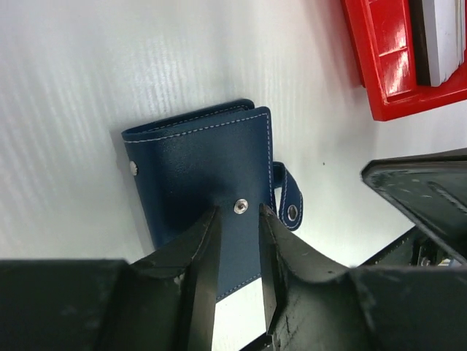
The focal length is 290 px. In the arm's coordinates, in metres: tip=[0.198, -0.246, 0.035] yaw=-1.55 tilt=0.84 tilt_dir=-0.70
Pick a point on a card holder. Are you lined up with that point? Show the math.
Card holder: at (203, 159)
Going straight down, the gripper lands at: (234, 209)
Offset right in the image ~ -0.017 m
Offset up in the image ~ 0.030 m
Image right, in the arm's axes = (cos(yaw), sin(yaw)) = (cos(-1.55), sin(-1.55)) = (0.021, -1.000)
Image up, in the arm's axes = (-sin(yaw), cos(yaw)) = (1.000, 0.021)
Move = offset right * image right + offset up * image up = -0.017 * (0.021, -1.000) + 0.030 * (1.000, 0.021) = (0.030, 0.018) m
New position = tip + move = (0.198, -0.246) + (0.030, 0.018) = (0.228, -0.228) m
Distance to move = sqrt(0.030**2 + 0.018**2) = 0.035 m
Lined up (within 0.02 m)? 0.035 >= 0.02, so no
